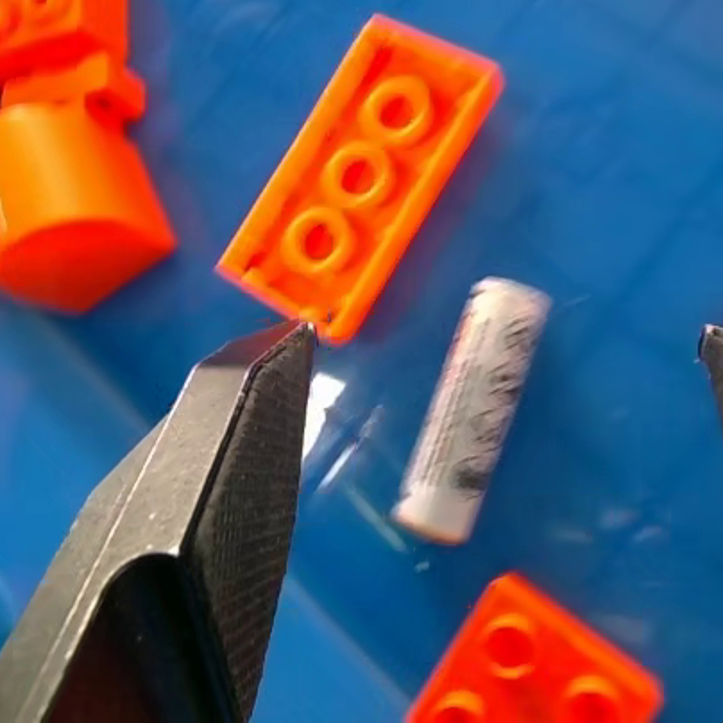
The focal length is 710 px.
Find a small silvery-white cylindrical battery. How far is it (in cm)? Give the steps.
Position in the image: (503, 319)
Edge pixels: (427, 535), (515, 284)
Apparent span = √((515 − 427)² + (535 − 284)²) = 266 px
True span ≈ 5.0 cm
Depth = focal length × true span / apparent span = 710 × 5.0 / 266 = 13.3 cm
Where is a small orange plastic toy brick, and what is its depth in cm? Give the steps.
Position in the image: (319, 244)
Edge pixels: (300, 134), (427, 211)
Apparent span = √((427 − 300)² + (211 − 134)²) = 149 px
True span ≈ 3.2 cm
Depth = focal length × true span / apparent span = 710 × 3.2 / 149 = 15.2 cm
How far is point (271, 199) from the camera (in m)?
0.149
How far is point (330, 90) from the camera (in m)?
0.151
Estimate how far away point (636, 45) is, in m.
0.149
